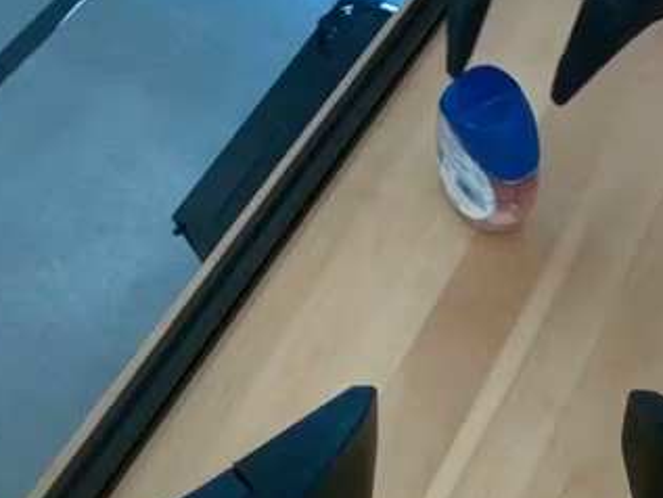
which farther point x=406, y=438 or point x=402, y=145 ... point x=402, y=145
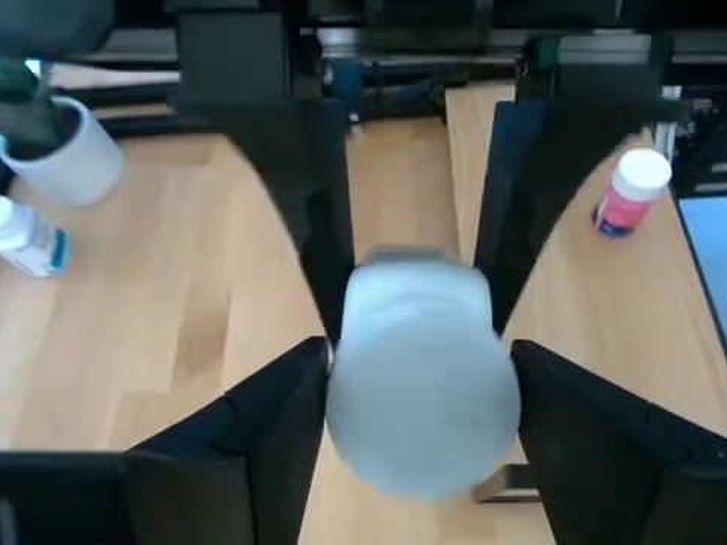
which farther point x=196, y=73 or point x=232, y=276 ... point x=232, y=276
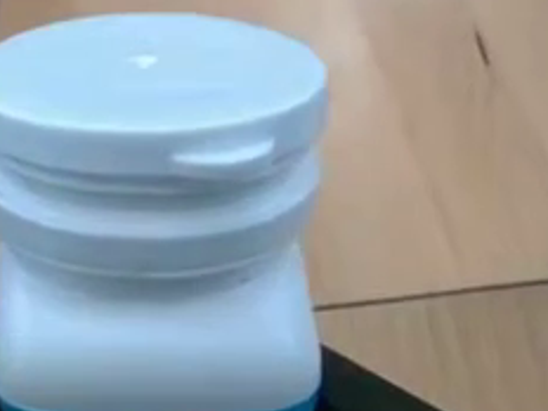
which farther point x=492, y=114 or point x=183, y=369 ... point x=492, y=114
